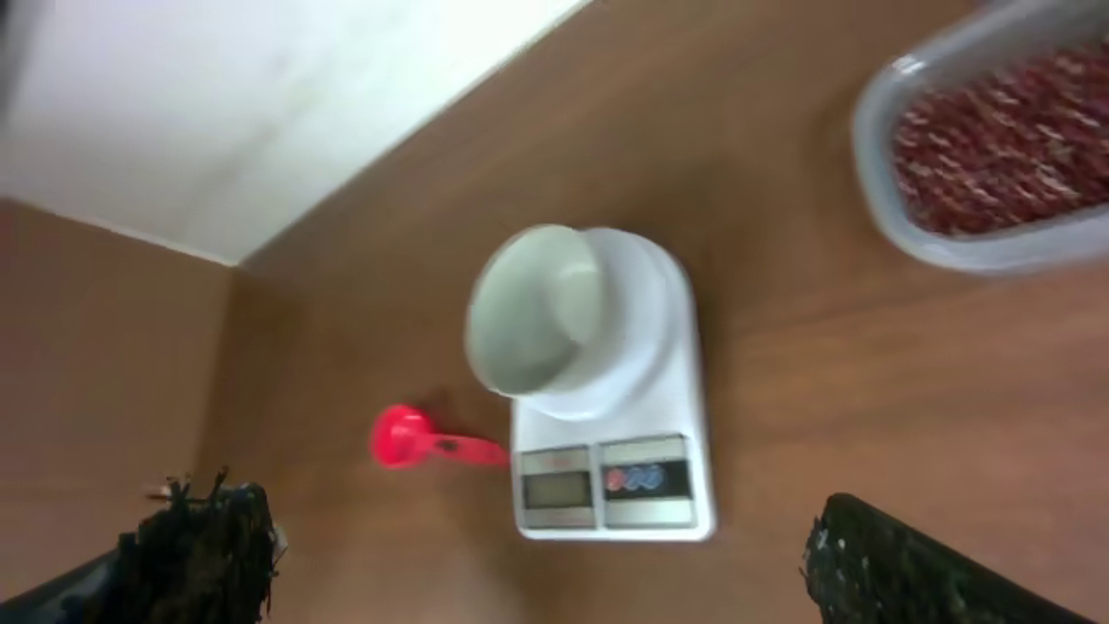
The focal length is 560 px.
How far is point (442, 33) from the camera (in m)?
0.62
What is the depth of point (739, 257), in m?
0.38
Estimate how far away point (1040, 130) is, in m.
0.25
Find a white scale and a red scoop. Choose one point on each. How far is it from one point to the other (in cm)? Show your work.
White scale: pixel (610, 435), depth ≈ 38.3 cm
Red scoop: pixel (406, 441), depth ≈ 53.5 cm
Offset in the image plane ≈ 18.2 cm
Depth offset = 53.5 - 38.3 = 15.2 cm
Distance = √(offset in the image plane² + depth offset²) = √(18.2² + 15.2²) = 23.7 cm
